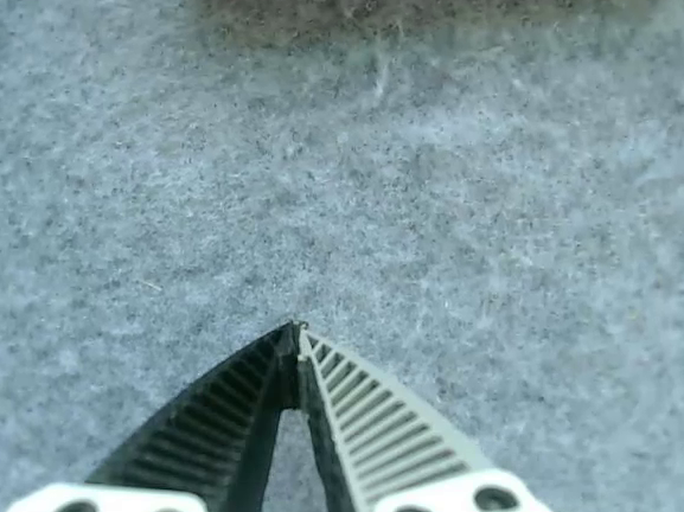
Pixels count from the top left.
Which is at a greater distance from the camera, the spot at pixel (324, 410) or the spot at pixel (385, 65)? I think the spot at pixel (385, 65).
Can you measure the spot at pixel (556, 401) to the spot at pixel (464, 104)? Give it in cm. Around 7.9 centimeters, point to point.
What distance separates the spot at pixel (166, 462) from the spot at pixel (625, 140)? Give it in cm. Approximately 13.0 centimeters.
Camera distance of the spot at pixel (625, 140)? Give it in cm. Roughly 13.9 centimeters.
